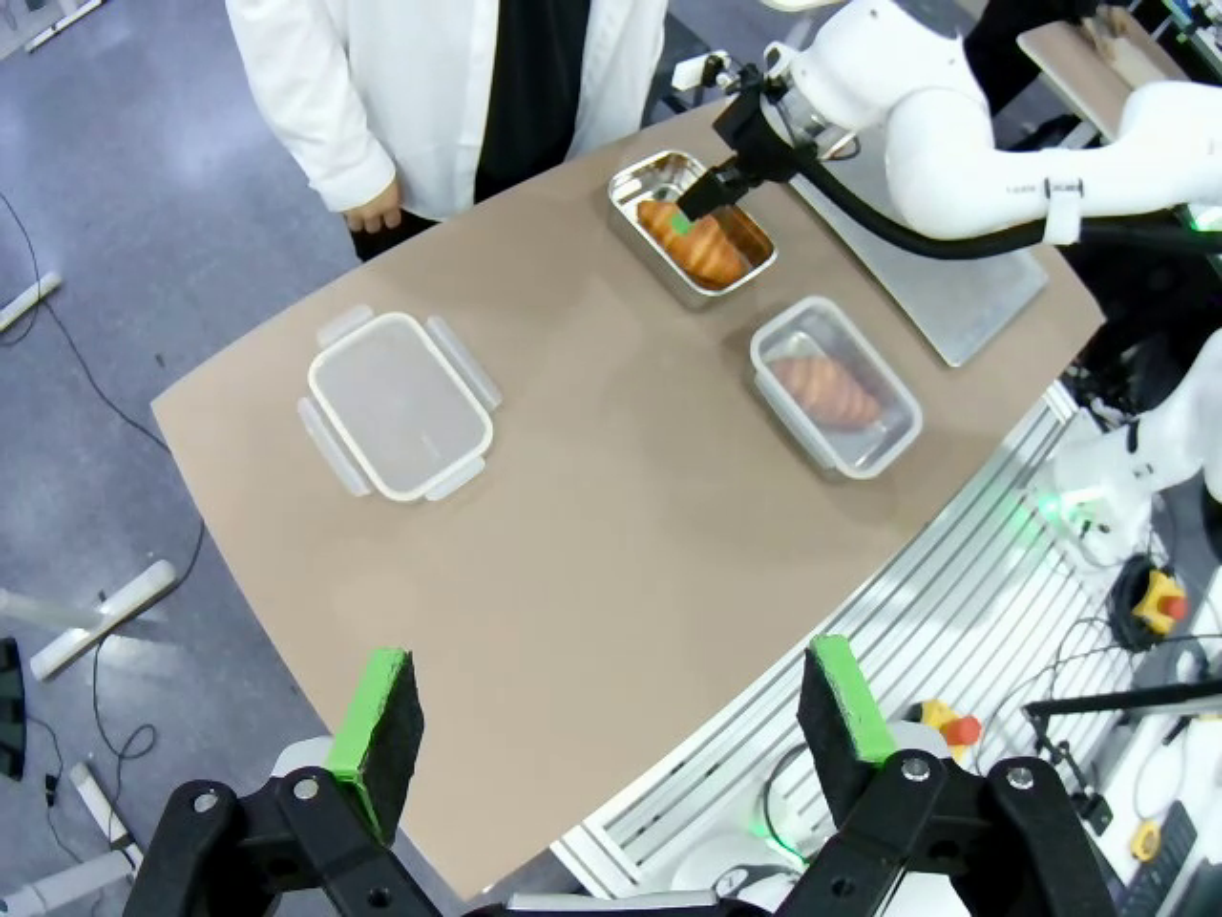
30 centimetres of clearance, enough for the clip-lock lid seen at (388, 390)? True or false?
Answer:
True.
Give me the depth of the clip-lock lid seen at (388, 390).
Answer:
I'd say 66.9 centimetres.
